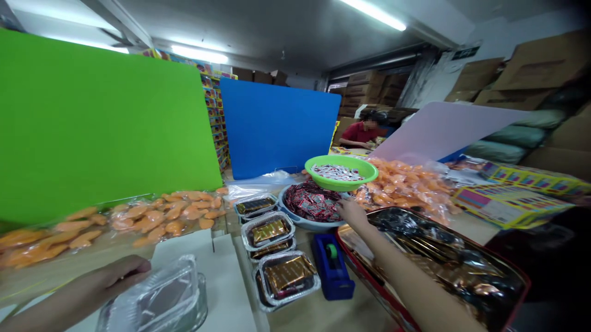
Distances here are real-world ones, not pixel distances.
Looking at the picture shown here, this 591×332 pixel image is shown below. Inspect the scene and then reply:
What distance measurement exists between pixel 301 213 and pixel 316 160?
38.8 cm

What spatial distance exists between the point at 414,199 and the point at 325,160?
0.470 meters

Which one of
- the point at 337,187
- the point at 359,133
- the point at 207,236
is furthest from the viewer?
the point at 359,133

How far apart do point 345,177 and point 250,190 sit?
17.34 inches

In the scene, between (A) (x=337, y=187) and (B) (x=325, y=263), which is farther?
(A) (x=337, y=187)

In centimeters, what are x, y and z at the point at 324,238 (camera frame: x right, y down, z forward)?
(9.9, 27.1, 40.6)

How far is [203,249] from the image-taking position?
0.382 meters

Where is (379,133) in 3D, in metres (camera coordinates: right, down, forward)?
(1.395, -0.650, 2.217)

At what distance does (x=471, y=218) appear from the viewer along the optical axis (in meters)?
0.694

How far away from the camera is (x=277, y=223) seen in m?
0.400

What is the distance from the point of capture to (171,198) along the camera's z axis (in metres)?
0.562

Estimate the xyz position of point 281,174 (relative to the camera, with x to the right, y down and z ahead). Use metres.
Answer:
(-0.048, 0.071, 0.884)

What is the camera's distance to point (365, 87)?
2.974 metres

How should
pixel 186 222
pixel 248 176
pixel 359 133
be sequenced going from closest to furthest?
pixel 186 222, pixel 248 176, pixel 359 133

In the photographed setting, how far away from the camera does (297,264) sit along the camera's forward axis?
1.121 ft

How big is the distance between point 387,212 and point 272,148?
640 mm

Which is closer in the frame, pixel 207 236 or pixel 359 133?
pixel 207 236

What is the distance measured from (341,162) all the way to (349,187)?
23.0cm

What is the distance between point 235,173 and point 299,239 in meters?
0.521

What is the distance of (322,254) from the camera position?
14.58 inches

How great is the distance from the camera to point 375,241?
307 mm

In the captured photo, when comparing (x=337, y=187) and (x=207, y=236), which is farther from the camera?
(x=337, y=187)

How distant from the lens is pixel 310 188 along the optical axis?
0.640m
